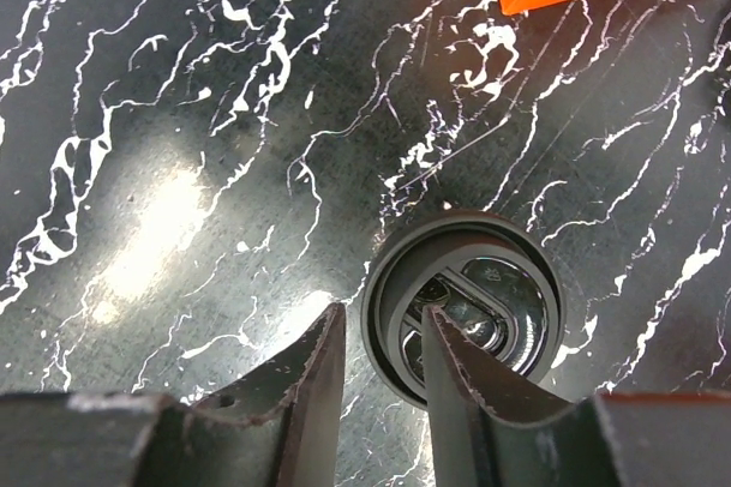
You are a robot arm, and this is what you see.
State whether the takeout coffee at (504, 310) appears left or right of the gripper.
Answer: Right
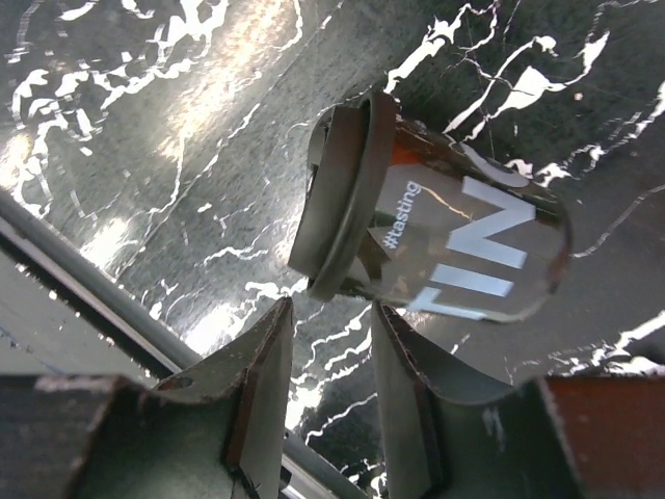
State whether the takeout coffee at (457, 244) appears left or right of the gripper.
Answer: Right
